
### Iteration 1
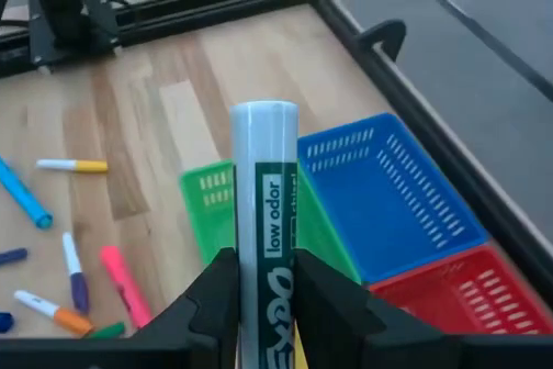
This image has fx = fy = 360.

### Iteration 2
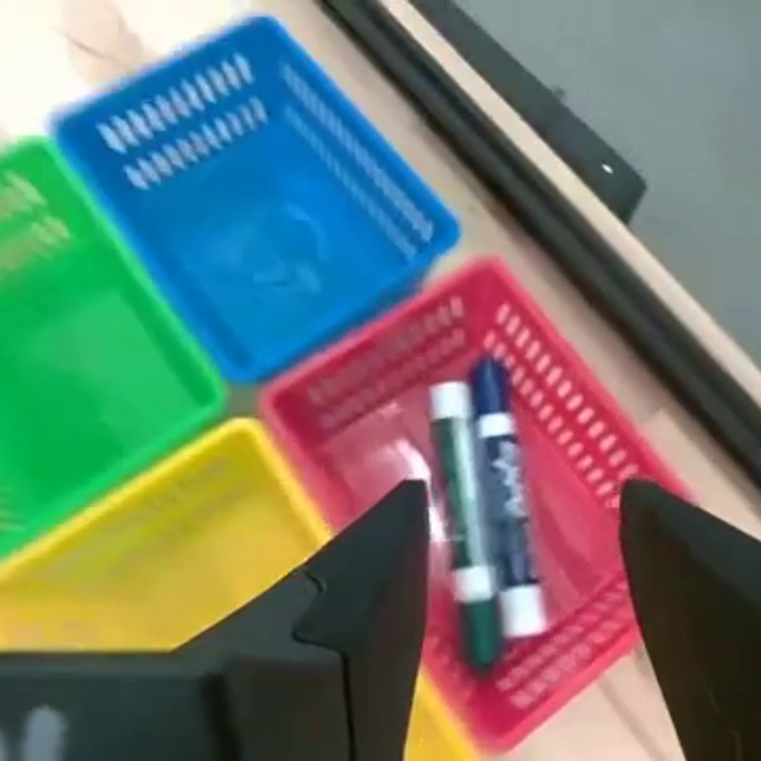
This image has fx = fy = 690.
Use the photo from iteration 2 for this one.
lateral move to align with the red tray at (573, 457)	Right by 1.6 in.

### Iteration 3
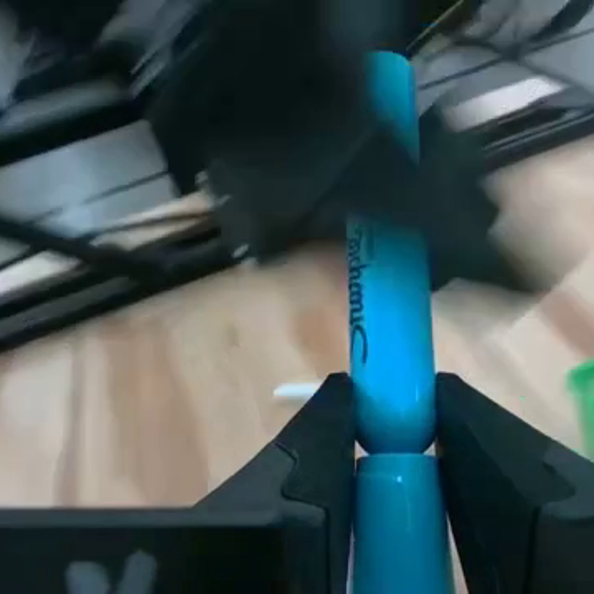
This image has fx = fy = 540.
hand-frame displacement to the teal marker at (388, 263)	Left by 0.0 in, up by 1.0 in, forward by 0.2 in.

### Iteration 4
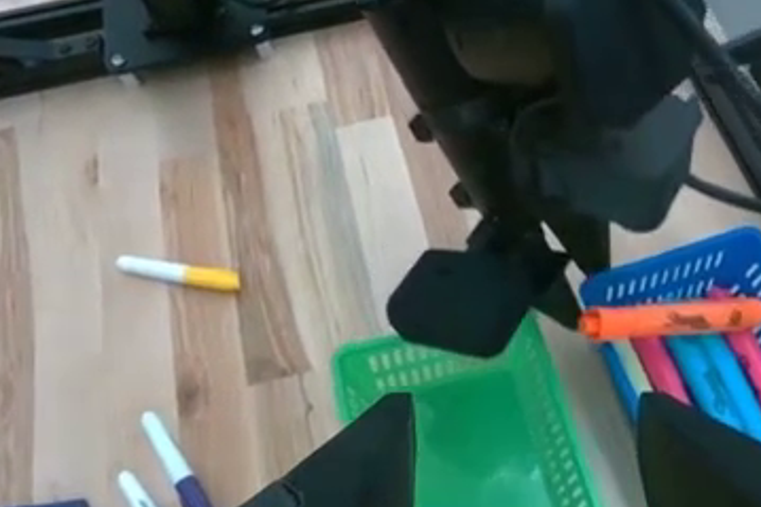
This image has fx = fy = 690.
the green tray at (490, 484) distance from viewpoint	15.4 in.
